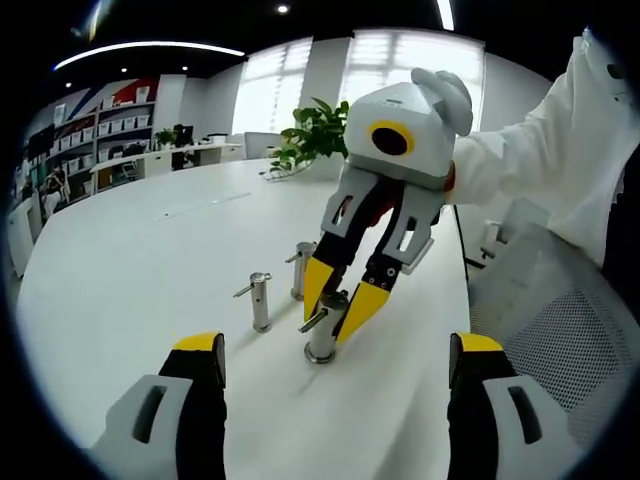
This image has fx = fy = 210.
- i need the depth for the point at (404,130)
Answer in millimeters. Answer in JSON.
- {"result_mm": 101}
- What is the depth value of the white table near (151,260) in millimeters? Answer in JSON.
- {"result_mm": 229}
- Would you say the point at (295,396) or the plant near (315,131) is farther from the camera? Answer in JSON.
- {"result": "plant near (315,131)"}
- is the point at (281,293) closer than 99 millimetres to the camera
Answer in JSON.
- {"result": false}
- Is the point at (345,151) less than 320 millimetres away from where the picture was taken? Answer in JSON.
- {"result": false}
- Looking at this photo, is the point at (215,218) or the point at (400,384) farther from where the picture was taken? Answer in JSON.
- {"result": "point at (215,218)"}
